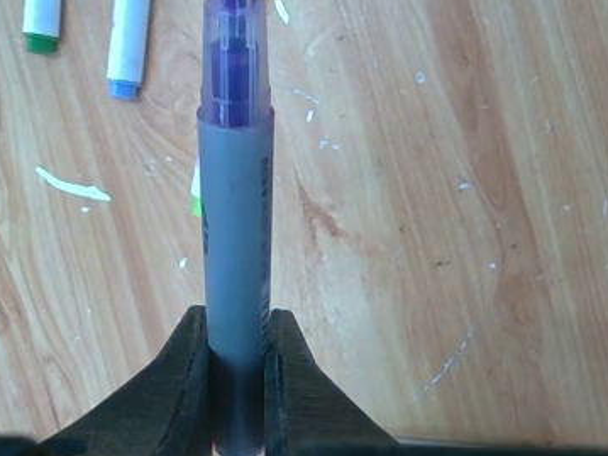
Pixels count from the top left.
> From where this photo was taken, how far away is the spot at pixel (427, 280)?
23.7 cm
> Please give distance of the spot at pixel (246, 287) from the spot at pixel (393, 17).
15.2 cm
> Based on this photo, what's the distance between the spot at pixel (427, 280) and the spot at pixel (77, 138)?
14.5 cm
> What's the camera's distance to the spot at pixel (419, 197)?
23.3 cm
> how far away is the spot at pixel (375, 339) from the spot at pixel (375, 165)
6.4 cm
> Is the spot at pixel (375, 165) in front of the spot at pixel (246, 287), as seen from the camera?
no
